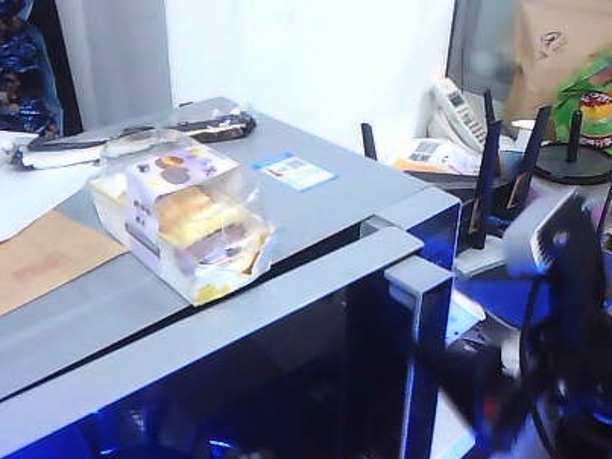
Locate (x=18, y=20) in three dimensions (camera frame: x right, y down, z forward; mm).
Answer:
(-312, -227, 743)

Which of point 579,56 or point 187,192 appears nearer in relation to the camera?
point 187,192

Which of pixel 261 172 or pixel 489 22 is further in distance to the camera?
pixel 489 22

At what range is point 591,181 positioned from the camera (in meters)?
0.981

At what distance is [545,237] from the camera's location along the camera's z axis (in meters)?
0.377

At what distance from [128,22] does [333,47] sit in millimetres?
308

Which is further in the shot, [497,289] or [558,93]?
[558,93]

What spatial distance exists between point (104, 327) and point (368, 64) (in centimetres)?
78.1

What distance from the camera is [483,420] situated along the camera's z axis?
0.386 m

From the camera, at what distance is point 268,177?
573 millimetres

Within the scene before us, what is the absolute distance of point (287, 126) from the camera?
26.43 inches

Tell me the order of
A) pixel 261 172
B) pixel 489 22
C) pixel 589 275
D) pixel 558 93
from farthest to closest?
pixel 489 22 > pixel 558 93 > pixel 261 172 > pixel 589 275

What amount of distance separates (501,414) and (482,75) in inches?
43.80

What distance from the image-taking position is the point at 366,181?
22.62 inches

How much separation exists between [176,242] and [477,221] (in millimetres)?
544

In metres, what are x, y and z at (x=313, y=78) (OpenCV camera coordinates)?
(0.011, -0.223, 1.002)

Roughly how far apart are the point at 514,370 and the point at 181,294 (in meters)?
0.201

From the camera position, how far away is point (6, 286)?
43.0 centimetres

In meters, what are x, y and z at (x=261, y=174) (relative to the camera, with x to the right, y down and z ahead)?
(-0.037, -0.047, 0.579)

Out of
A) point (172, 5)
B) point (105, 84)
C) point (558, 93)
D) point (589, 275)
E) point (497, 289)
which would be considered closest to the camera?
point (589, 275)

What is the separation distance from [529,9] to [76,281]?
99.0 centimetres

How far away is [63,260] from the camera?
455 mm

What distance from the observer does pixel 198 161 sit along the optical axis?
0.440m
